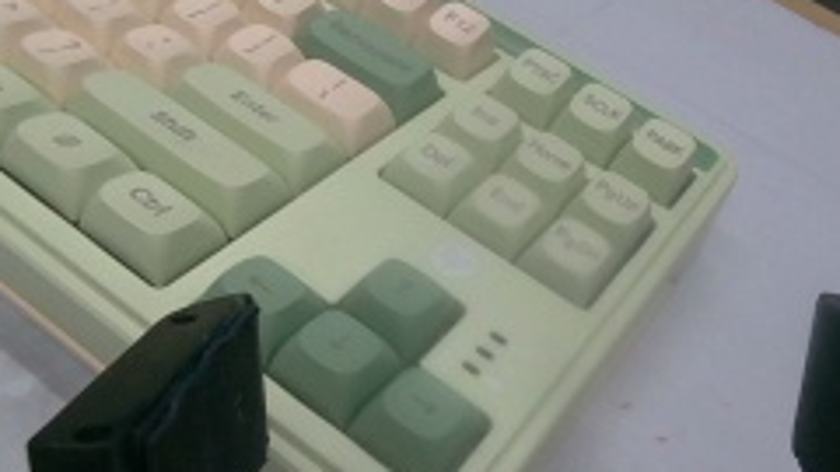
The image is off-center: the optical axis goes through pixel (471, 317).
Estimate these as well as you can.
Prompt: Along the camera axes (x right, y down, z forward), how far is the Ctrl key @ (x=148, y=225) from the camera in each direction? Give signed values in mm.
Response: [-60, -17, 142]

